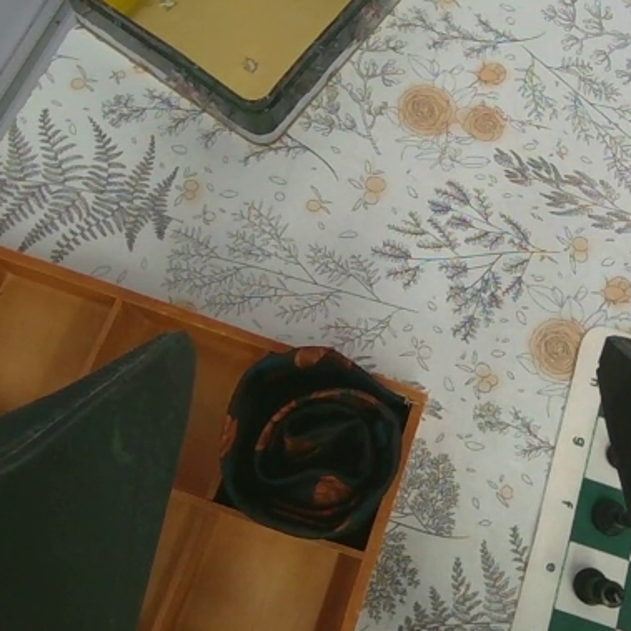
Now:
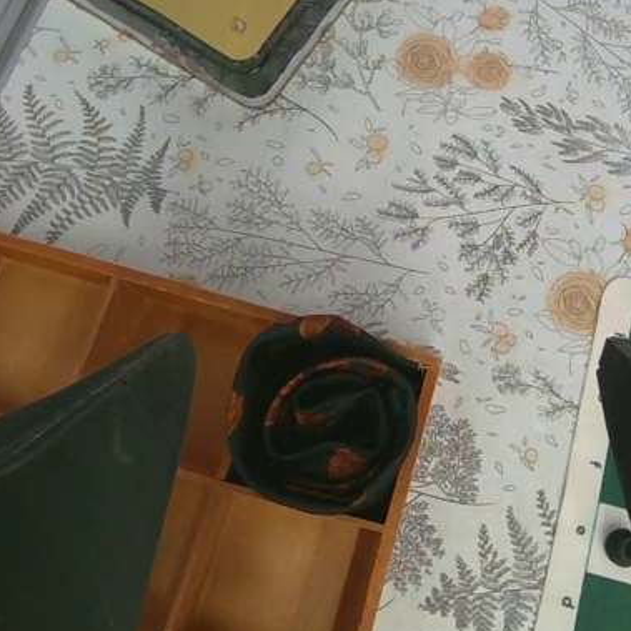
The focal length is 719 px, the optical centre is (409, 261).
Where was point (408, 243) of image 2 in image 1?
[400, 282]
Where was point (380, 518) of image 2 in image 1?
[360, 545]
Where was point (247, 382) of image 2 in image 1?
[241, 406]
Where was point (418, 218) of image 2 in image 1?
[411, 259]
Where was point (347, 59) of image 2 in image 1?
[351, 103]
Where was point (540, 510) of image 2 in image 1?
[513, 545]
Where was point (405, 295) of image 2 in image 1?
[394, 332]
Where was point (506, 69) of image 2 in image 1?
[501, 122]
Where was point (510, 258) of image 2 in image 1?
[496, 302]
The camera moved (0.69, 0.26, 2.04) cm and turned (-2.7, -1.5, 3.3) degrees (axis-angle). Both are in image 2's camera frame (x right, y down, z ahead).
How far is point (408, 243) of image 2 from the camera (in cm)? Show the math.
In image 1: (400, 282)
Lens distortion: small
With the camera's turn undone = (400, 282) rotated by (2.7, 1.5, -3.3) degrees = (419, 248)
Disparity in x = 419 - 408 = 11 px
Pixels from centre = 419 - 409 = 10 px
Depth = (focal length * move right - pixels from centre * move ahead) / disparity = (719 * 0.69 - 10 * 2.04) / 11 = (496.11 - 20.4) / 11 = 475.71 / 11 = 43.2 cm
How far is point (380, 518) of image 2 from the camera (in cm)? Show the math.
In image 1: (360, 545)
Lens distortion: small
With the camera's turn undone = (360, 545) rotated by (2.7, 1.5, -3.3) degrees = (395, 508)
Disparity in x = 395 - 380 = 15 px
Pixels from centre = 395 - 409 = -14 px
Depth = (focal length * move right - pixels from centre * move ahead) / disparity = (719 * 0.69 - (-14) * 2.04) / 15 = (496.11 - (-28.56)) / 15 = 524.67 / 15 = 35.0 cm
